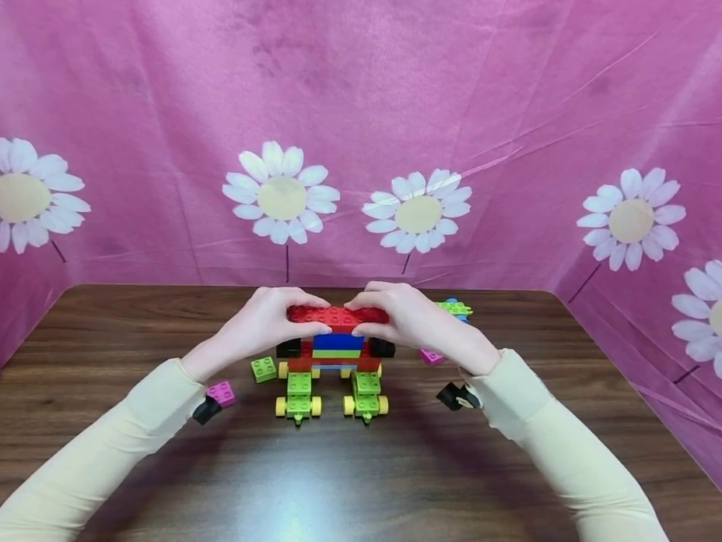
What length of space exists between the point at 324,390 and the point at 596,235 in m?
0.59

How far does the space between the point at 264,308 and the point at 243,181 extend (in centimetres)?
25.7

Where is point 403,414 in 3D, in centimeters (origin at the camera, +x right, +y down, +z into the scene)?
(6.0, 23.0, 52.5)

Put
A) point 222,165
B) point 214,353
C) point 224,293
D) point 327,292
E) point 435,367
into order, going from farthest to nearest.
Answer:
point 327,292, point 224,293, point 435,367, point 222,165, point 214,353

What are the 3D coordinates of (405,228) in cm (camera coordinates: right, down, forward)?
(7.6, -8.2, 63.1)

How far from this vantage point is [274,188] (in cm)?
54.8

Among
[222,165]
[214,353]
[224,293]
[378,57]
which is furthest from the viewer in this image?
[224,293]

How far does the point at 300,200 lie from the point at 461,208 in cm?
27.1

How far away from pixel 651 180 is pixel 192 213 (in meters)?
0.74

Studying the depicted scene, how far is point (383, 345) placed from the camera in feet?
1.60

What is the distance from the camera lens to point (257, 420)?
0.49 metres

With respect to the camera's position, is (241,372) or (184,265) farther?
(184,265)

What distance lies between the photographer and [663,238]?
577mm

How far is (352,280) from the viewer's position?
0.72 m

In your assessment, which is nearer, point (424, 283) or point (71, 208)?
point (71, 208)

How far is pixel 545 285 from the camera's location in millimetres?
807

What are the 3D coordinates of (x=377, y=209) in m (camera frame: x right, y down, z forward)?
(0.027, -0.113, 0.597)

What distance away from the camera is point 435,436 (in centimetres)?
50.3

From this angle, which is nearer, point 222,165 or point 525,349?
point 222,165

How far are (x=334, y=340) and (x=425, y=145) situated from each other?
32.8 cm

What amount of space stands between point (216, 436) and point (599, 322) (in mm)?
689

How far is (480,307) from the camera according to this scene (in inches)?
29.73

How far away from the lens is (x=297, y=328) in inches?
15.80
